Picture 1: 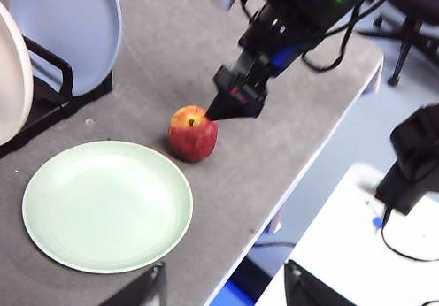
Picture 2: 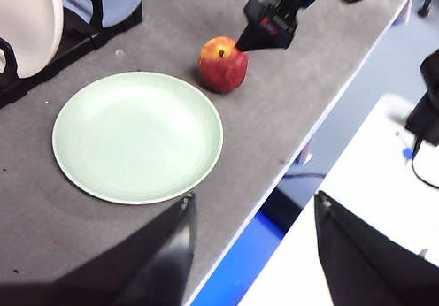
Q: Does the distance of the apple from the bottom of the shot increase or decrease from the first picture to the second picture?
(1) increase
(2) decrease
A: 1
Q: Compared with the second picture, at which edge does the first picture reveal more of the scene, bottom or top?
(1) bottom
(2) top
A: 2
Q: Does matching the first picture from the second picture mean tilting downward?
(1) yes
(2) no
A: 2
